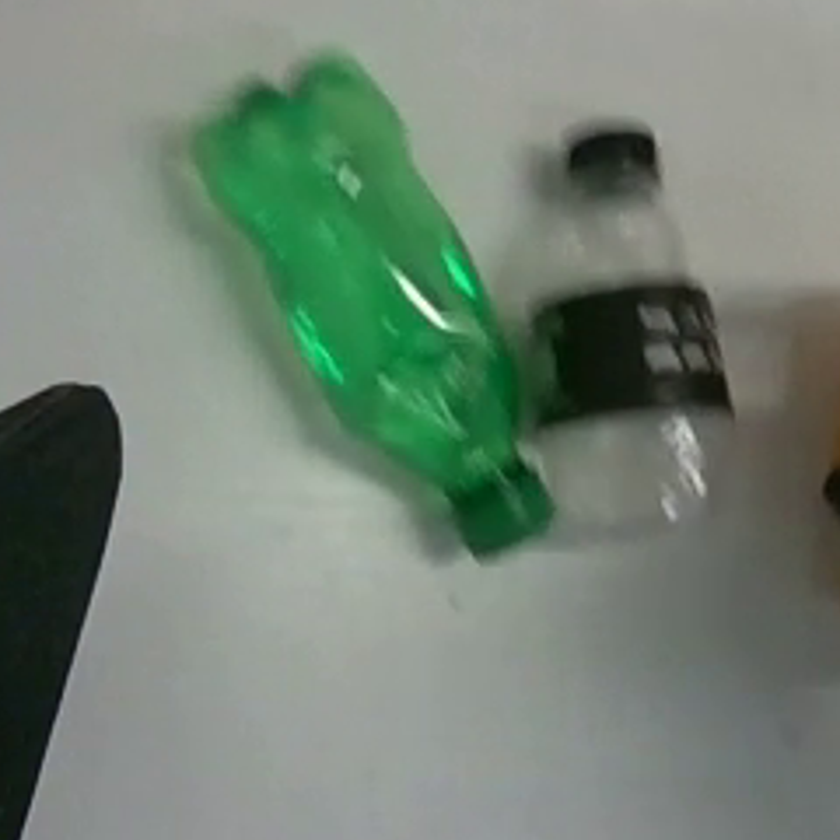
Operator: From the camera's view, can you rule out the black cap at (610, 155) being to the right of the green plastic bottle at (306, 159)?
(A) yes
(B) no
Robot: (B)
Operator: Listing them right to left as the camera sees them, which should I name first, the green plastic bottle at (306, 159) or the dark label at (631, 348)?
(A) the dark label
(B) the green plastic bottle
Robot: (A)
